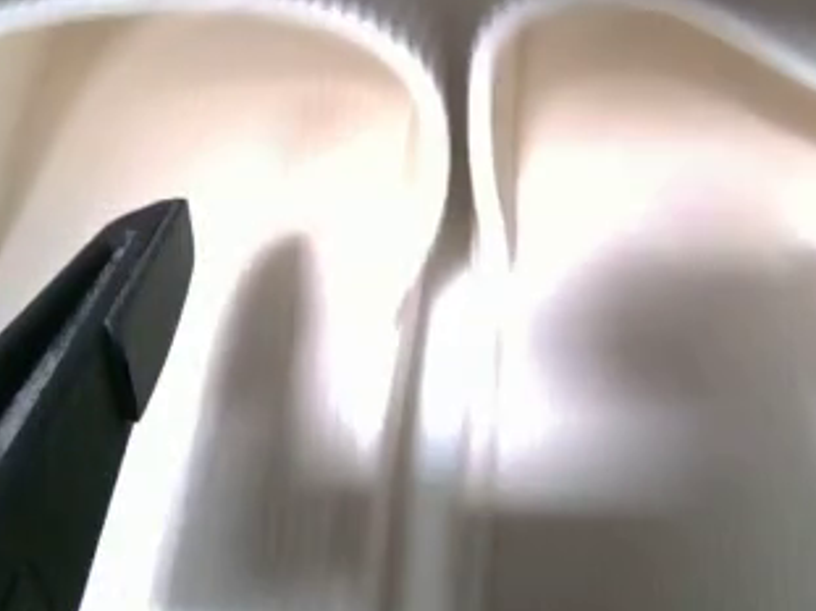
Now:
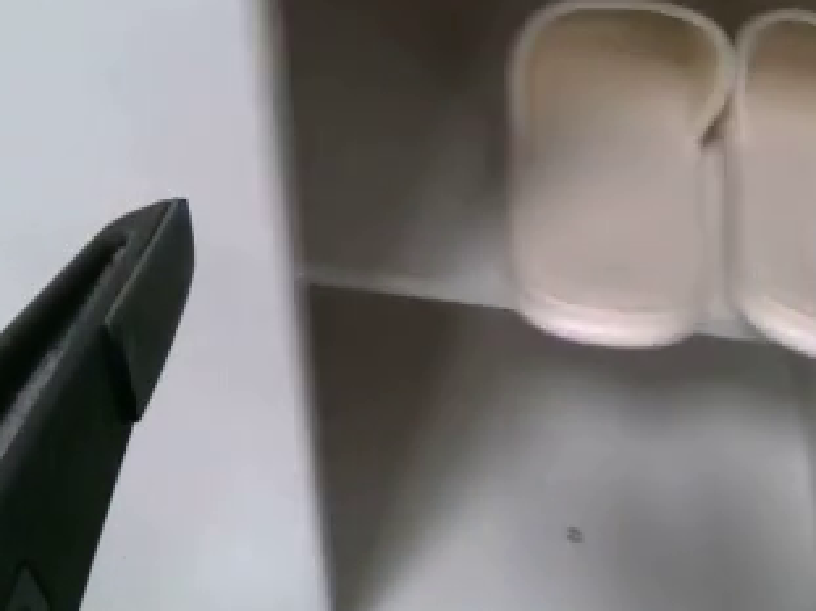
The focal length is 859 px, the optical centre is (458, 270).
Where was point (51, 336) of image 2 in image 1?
on the gripper
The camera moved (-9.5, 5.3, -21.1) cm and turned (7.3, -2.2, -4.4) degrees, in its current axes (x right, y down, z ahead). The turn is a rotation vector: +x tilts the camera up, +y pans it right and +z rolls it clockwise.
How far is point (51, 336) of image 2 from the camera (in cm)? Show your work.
Same point in image 1: it moves with the camera, so can't triangulate
Estimated depth ≈ 9.1 cm
